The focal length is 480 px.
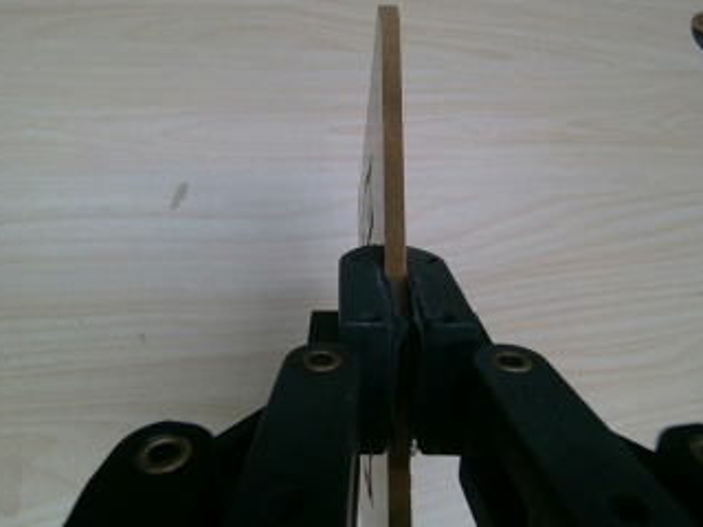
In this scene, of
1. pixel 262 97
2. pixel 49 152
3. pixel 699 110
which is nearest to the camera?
pixel 49 152

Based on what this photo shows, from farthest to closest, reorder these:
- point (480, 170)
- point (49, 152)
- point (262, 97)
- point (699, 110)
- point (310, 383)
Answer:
1. point (699, 110)
2. point (480, 170)
3. point (262, 97)
4. point (49, 152)
5. point (310, 383)

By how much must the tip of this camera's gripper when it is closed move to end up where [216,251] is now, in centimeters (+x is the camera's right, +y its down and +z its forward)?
(-8.4, -1.3, 15.0)

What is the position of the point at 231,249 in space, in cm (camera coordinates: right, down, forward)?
(-6.7, -0.8, 26.4)

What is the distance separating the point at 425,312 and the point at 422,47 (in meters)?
0.297

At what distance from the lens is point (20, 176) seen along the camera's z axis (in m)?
0.249

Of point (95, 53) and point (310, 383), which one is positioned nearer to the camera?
point (310, 383)

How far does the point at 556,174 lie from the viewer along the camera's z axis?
12.94 inches

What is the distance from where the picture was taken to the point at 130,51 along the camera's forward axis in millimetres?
281

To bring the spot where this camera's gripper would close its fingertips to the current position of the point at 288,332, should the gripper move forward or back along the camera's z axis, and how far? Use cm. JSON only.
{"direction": "forward", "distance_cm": 14.7}

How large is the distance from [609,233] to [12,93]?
0.379 metres

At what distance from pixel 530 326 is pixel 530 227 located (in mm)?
65

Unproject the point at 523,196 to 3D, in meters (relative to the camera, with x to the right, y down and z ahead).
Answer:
(0.115, -0.045, 0.317)

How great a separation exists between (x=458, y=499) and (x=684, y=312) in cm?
20.5

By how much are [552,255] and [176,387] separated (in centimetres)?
24.1

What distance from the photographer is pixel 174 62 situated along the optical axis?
286 mm

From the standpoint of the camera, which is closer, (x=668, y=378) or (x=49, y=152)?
(x=49, y=152)

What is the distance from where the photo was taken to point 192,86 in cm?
28.4

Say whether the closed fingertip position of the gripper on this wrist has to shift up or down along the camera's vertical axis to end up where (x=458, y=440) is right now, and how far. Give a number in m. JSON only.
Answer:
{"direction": "down", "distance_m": 0.024}

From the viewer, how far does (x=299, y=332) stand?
10.28 inches

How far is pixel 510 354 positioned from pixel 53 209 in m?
0.256

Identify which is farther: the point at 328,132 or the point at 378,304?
the point at 328,132

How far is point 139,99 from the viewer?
275 millimetres

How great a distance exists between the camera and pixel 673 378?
0.309 metres

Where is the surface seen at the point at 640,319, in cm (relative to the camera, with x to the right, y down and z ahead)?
(19.1, 3.7, 31.5)

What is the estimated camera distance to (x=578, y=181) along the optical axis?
332mm

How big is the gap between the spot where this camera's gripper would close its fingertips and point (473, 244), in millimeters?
199
